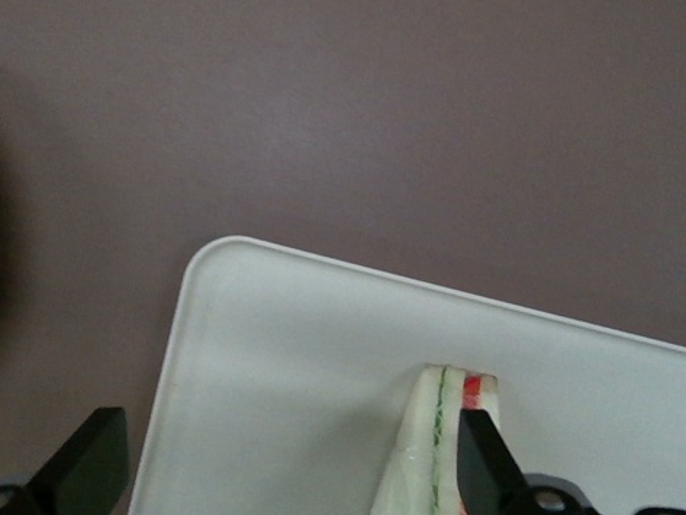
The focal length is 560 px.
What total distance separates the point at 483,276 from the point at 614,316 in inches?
3.45

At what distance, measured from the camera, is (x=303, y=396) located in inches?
14.22

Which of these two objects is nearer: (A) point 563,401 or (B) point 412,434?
(B) point 412,434

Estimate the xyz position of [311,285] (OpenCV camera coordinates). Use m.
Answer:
(-0.020, 0.017, 0.355)

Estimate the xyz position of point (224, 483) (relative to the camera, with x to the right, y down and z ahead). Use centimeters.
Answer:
(-7.6, 14.5, 36.5)

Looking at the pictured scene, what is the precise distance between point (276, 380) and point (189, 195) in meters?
0.130

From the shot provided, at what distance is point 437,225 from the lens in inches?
13.96

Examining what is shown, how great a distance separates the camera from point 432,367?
0.360 m

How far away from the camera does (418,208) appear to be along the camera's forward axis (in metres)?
0.354

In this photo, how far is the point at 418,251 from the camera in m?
0.356

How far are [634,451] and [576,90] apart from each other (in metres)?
0.233

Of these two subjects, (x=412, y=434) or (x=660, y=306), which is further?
(x=660, y=306)

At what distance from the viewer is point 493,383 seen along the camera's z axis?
1.153 ft

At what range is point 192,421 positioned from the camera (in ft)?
1.186

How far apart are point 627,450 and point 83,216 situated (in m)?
0.378

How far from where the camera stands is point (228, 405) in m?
0.361

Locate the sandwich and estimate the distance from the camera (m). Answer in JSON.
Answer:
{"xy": [430, 485], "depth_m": 0.316}
